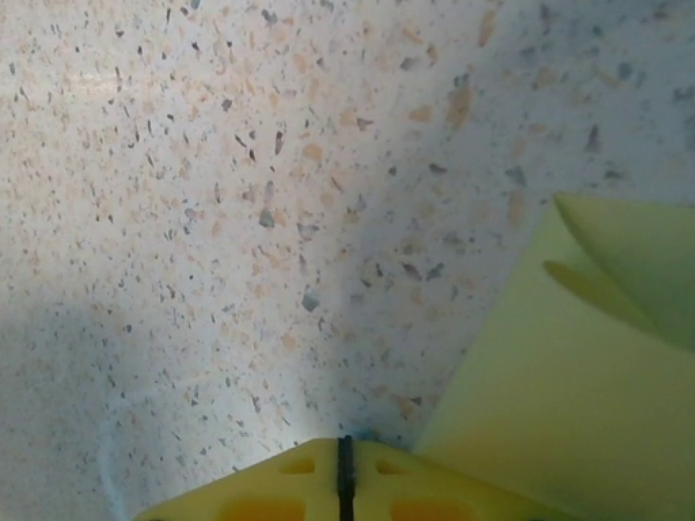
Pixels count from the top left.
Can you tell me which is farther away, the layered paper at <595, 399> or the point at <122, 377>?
The farther one is the point at <122, 377>.

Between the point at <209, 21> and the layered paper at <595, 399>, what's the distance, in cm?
Roughly 8.9 cm in a straight line.

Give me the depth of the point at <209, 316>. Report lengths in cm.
It's about 11.8 cm away.

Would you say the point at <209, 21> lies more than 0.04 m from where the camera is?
Yes.

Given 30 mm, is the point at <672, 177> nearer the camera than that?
No.

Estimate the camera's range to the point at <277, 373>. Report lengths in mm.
Roughly 105 mm from the viewpoint.

